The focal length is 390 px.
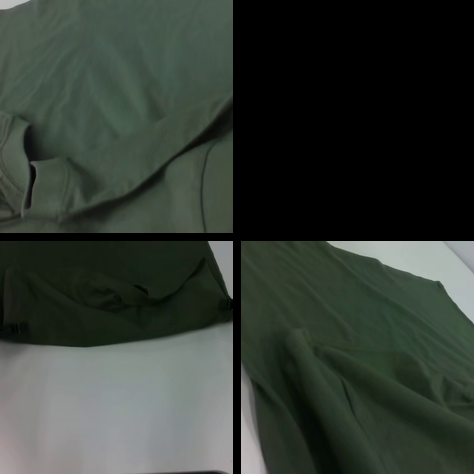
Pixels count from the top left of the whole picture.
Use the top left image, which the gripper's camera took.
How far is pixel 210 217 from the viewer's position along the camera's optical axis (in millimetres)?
236

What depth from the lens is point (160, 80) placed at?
1.168 feet

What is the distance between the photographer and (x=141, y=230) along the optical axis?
0.872ft

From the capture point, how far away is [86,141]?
1.166 feet

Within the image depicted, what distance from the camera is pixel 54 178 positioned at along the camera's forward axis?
346 millimetres

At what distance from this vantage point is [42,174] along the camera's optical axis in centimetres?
35.8

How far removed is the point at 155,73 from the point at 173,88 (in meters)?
0.033

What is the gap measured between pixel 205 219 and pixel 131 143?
104mm

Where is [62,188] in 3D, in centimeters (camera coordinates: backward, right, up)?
(-33.3, -4.6, -6.1)

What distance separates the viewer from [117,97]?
37.1cm

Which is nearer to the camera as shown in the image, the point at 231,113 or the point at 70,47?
the point at 231,113

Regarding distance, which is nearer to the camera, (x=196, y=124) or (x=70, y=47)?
(x=196, y=124)

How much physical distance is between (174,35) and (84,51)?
115 millimetres

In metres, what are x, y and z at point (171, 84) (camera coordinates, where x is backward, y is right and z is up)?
(-0.345, 0.049, 0.028)

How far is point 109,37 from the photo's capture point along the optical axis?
0.445 metres

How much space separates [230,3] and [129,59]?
113 millimetres

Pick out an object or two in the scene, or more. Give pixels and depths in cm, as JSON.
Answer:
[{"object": "ribbed collar", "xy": [22, 157], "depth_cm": 38.8}]
